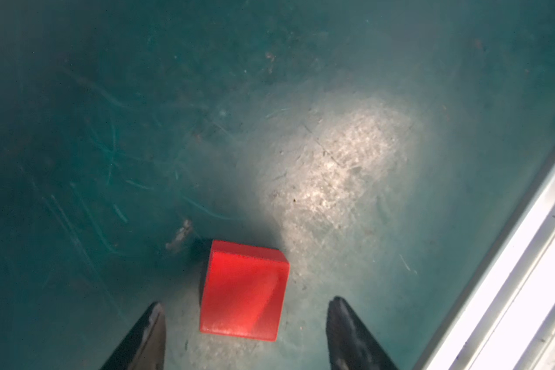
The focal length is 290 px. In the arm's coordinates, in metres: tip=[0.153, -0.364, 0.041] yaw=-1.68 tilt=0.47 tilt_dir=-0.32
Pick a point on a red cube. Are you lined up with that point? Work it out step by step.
Red cube: at (247, 277)
Going straight down, the gripper lands at: (238, 288)
Gap right in the picture ~ 0.003 m
Gap up in the picture ~ 0.004 m
Picture right, in the arm's axes = (cos(yaw), sin(yaw)) = (cos(-1.68), sin(-1.68)) = (-0.109, -0.994)
Picture up, in the arm's axes = (-sin(yaw), cos(yaw)) = (0.994, -0.109)
Move = gap right * picture right + gap up * picture up = 0.003 * (-0.109, -0.994) + 0.004 * (0.994, -0.109) = (0.004, -0.003) m
New position = tip + move = (0.153, -0.364) + (0.004, -0.003) = (0.157, -0.367) m
Length of the move = sqrt(0.004**2 + (-0.003)**2) = 0.005 m
Lined up (within 0.02 m)? 0.005 < 0.02, so yes
